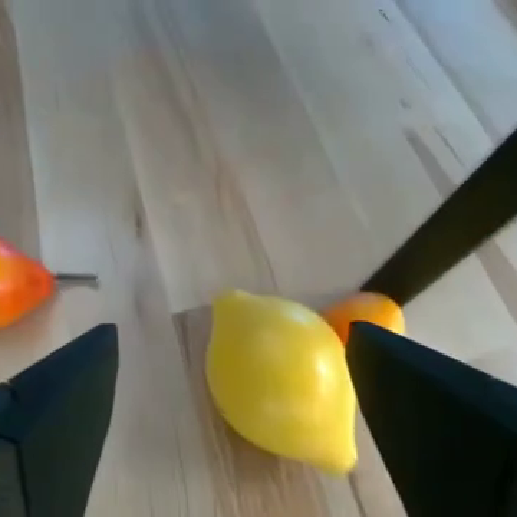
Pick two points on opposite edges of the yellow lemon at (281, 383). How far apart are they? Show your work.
Actual size ≈ 4.7 cm
Opposite edges: (281, 297), (281, 455)
Apparent size = 455 − 297 = 158 px
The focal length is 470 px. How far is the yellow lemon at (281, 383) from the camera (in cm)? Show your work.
Depth = focal length × actual size ÷ apparent size = 470 × 4.7 ÷ 158 = 14.0 cm
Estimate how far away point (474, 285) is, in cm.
19.3
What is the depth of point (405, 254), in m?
0.150
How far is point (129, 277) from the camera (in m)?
0.184
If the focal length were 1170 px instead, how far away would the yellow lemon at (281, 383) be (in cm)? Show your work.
Depth = focal length × actual size ÷ apparent size = 1170 × 4.7 ÷ 158 = 34.8 cm
